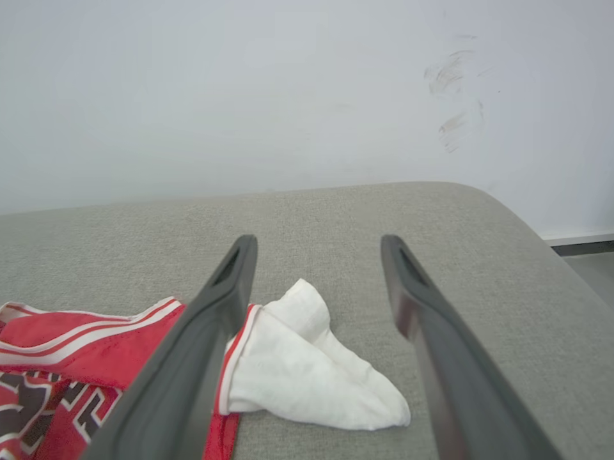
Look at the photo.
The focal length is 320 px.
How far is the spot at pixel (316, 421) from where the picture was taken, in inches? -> 7.3 in
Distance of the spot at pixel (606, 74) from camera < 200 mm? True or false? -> False
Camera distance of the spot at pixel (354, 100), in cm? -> 53.8 cm
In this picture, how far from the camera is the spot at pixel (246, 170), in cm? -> 60.4 cm
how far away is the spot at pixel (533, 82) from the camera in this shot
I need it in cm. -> 53.2 cm
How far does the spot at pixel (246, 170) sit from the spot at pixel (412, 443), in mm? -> 520 mm
